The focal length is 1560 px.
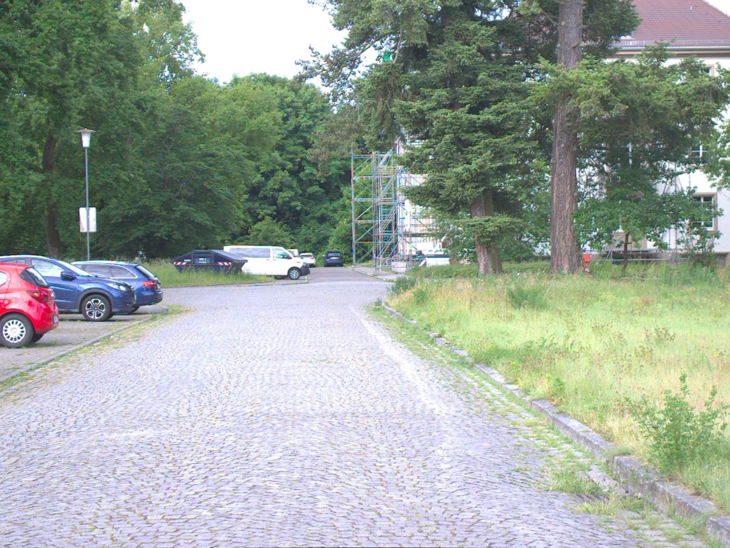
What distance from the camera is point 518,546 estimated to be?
824cm

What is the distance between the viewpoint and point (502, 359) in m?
19.7

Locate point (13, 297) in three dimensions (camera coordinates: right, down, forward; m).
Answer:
(-6.10, 0.41, 27.03)

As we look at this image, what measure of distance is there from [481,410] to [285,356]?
7539 mm

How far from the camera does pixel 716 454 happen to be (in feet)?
32.8

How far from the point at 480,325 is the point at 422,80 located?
2374 centimetres

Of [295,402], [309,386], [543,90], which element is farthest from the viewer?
[543,90]

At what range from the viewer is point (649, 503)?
10035 mm

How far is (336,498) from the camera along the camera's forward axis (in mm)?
9724

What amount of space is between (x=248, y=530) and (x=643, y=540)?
2185 mm

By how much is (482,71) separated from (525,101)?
164 centimetres

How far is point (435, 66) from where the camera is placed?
5078 centimetres

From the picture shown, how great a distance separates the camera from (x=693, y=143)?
47.8 m

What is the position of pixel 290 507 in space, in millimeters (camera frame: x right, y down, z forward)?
(-450, 1403, 9489)

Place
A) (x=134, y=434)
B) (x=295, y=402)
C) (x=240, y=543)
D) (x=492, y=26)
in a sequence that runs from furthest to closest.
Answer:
1. (x=492, y=26)
2. (x=295, y=402)
3. (x=134, y=434)
4. (x=240, y=543)

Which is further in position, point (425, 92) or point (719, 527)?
point (425, 92)

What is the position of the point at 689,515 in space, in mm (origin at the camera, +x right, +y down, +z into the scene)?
(1907, 1409, 9207)

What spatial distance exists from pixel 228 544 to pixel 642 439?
4.43m

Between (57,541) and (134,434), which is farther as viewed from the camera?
(134,434)

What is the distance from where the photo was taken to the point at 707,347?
70.4 feet

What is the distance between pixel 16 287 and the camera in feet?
88.9

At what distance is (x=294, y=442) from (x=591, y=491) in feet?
9.94

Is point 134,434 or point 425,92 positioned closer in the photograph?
point 134,434
